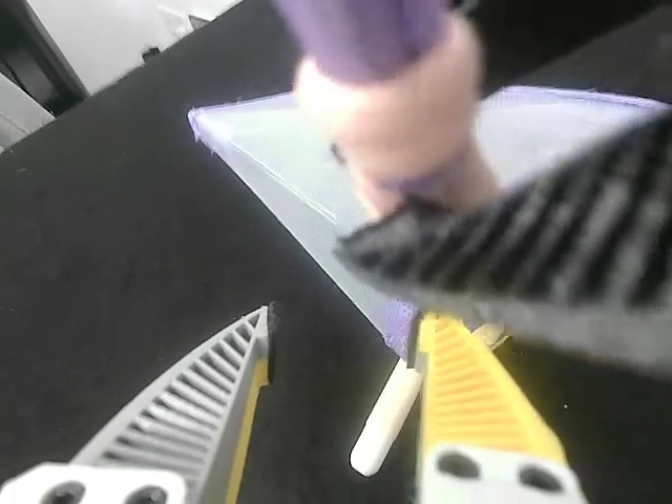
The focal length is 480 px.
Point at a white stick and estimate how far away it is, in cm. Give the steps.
Location: (385, 420)
Opposite edges: (371, 411), (401, 427)
Apparent size = sqrt((401 - 371)^2 + (427 - 411)^2) = 34 px
Real size: about 1.3 cm
Distance = focal length * real size / apparent size = 480 * 1.3 / 34 = 18.4 cm
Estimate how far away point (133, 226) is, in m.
0.320
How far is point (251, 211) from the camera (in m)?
0.299
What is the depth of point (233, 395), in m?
0.098
